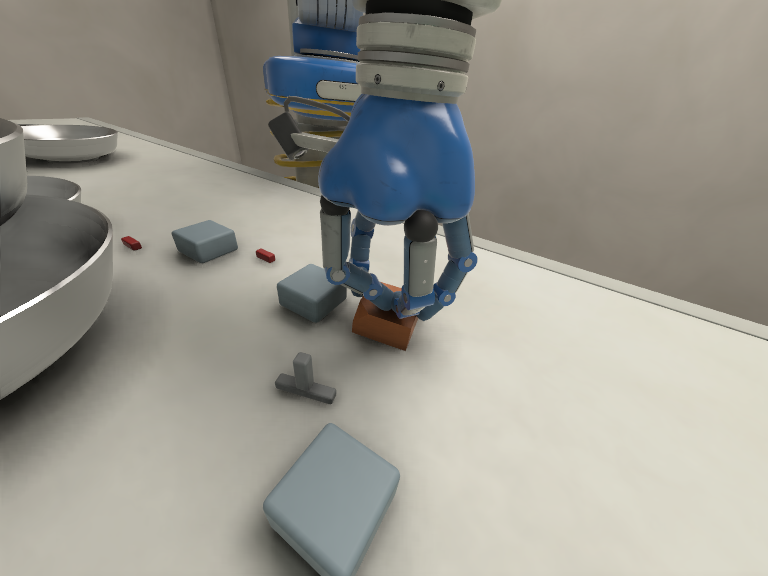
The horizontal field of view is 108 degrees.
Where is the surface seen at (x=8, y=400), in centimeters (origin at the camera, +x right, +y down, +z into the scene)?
(-24.5, 7.3, 18.4)

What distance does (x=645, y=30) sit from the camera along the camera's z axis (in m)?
1.03

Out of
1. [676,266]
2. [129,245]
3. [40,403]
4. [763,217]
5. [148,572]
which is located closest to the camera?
[148,572]

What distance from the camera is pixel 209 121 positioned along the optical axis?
217.9 centimetres

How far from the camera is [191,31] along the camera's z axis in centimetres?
189.0

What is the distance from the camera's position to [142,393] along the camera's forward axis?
19.6cm

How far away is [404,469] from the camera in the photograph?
17.2 cm

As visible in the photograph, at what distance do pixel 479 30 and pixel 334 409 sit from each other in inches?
66.98

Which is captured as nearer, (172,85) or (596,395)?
(596,395)

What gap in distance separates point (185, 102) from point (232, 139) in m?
0.40

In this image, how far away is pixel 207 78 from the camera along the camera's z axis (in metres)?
2.06

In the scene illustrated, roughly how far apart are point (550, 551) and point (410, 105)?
0.24m

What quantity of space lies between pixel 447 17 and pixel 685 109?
5.116 feet

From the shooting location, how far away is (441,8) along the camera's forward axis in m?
0.12

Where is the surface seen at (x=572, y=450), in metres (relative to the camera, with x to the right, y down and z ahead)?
(0.128, 0.110, 0.191)

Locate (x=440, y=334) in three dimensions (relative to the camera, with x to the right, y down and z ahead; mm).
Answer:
(54, 45, 270)

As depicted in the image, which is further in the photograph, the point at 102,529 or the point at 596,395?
the point at 596,395

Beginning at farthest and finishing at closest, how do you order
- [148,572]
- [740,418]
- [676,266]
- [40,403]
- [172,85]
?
1. [172,85]
2. [676,266]
3. [740,418]
4. [40,403]
5. [148,572]

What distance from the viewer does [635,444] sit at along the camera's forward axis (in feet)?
0.65

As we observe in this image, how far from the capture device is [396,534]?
0.482 feet

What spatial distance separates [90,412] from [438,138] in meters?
0.27

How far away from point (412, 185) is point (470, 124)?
159.0 cm
